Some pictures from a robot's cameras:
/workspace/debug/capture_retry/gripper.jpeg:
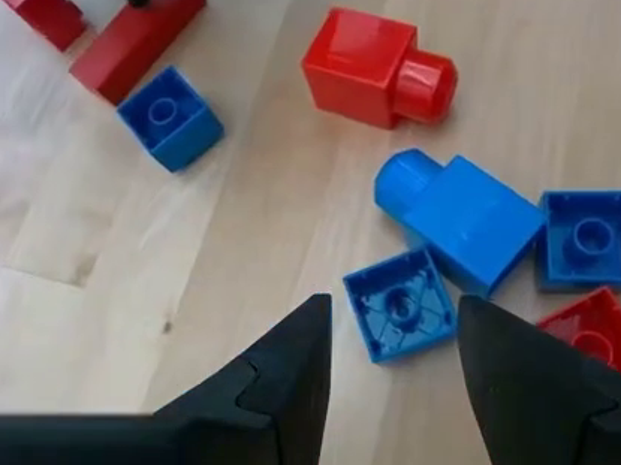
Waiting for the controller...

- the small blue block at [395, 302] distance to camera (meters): 0.173
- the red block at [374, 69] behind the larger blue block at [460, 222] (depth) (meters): 0.028
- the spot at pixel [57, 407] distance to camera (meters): 0.205
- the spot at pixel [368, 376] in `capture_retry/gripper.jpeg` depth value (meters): 0.179
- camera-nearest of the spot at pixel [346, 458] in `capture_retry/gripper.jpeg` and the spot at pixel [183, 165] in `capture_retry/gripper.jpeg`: spot at pixel [346, 458] in `capture_retry/gripper.jpeg`
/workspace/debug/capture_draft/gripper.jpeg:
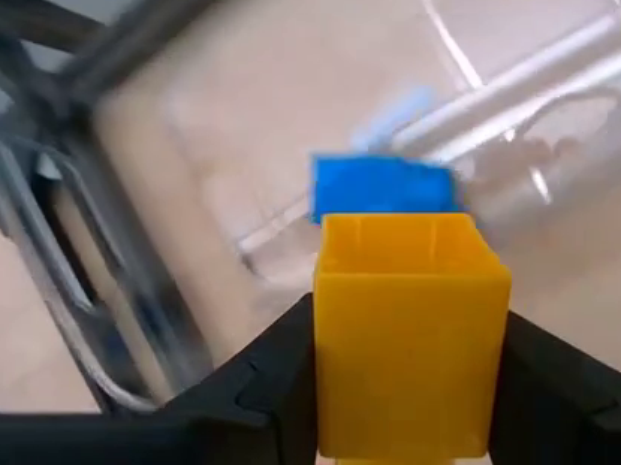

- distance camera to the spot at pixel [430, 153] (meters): 0.221
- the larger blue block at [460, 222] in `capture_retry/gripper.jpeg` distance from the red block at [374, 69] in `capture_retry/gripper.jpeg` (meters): 0.070
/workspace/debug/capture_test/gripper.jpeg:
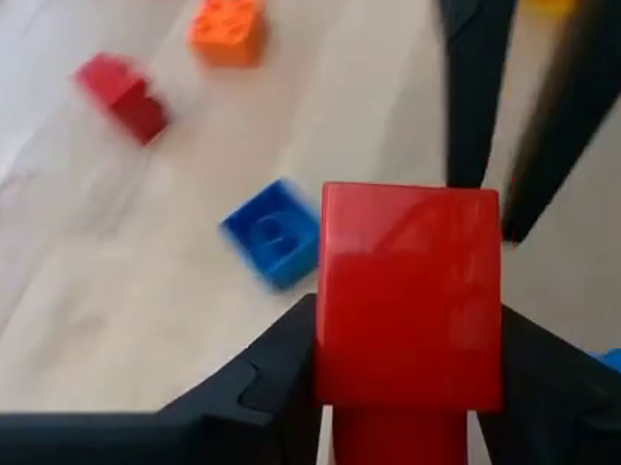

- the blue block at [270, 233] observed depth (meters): 0.195
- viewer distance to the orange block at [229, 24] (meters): 0.247
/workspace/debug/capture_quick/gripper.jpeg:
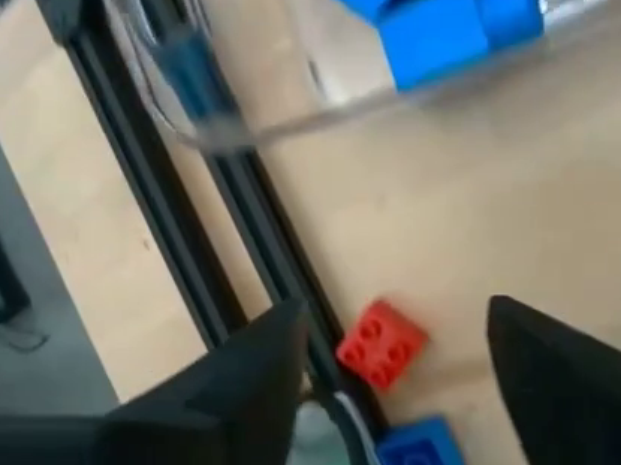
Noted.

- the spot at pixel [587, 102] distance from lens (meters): 0.189
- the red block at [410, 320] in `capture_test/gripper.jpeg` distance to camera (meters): 0.080
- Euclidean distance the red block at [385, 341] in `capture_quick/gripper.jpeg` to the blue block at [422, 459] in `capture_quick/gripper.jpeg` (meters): 0.062
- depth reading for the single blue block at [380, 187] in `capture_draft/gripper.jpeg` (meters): 0.197
